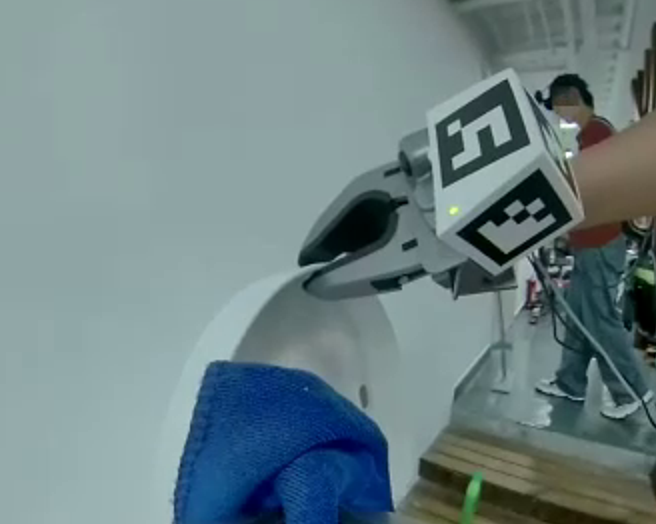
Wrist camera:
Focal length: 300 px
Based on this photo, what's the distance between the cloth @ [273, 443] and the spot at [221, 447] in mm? 18
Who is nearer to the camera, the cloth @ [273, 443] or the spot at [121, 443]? cloth @ [273, 443]
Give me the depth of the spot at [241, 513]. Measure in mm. 74
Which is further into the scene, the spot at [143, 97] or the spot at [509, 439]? spot at [509, 439]
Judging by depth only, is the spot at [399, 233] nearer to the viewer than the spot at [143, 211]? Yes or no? yes
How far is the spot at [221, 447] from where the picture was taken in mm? 85
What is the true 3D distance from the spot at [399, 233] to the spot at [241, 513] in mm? 188
